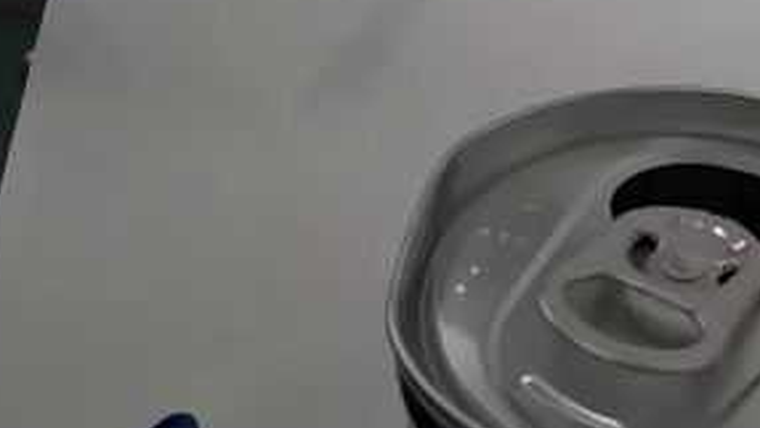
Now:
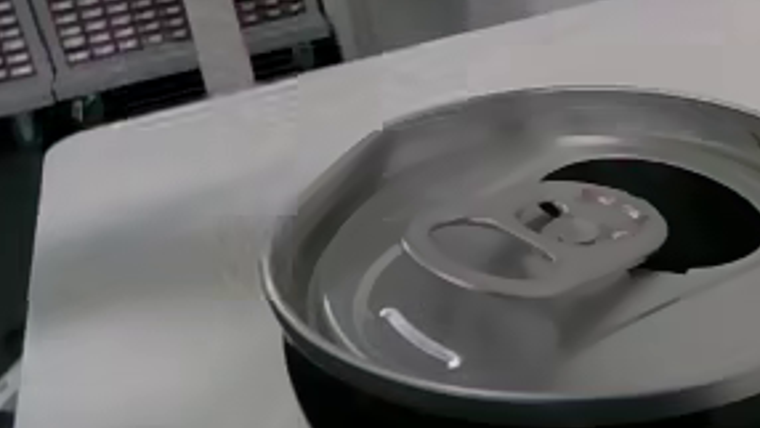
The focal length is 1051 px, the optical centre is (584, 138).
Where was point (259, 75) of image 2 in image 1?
out of view
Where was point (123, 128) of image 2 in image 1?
out of view
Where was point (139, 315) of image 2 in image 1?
out of view
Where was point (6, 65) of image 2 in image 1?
out of view
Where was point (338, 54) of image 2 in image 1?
out of view
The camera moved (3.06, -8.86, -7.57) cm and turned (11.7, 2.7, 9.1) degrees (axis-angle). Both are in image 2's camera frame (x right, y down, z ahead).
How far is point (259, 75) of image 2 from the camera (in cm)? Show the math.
Same point in image 1: out of view, so can't triangulate
Depth by eye: about 330.9 cm
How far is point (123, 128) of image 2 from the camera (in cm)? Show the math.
Same point in image 1: out of view, so can't triangulate
Depth by eye: about 82.8 cm
